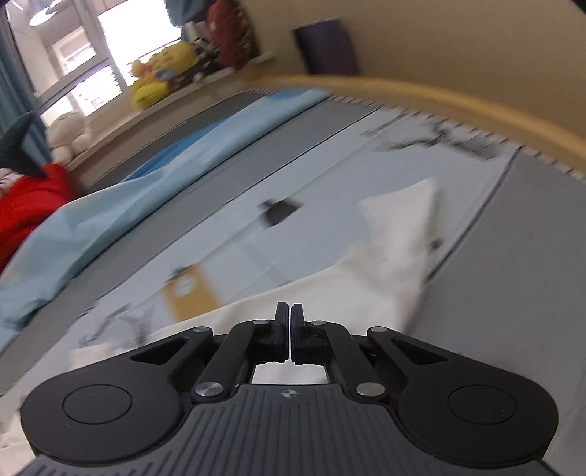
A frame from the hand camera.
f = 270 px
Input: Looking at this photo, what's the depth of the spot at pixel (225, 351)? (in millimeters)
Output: 75 millimeters
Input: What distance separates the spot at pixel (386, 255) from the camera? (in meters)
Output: 0.283 meters
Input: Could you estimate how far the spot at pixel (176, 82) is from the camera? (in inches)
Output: 39.3 inches
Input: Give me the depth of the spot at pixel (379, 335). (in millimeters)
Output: 85 millimeters
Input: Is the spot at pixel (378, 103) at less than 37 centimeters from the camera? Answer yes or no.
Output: no
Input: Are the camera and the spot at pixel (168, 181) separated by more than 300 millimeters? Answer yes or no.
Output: yes
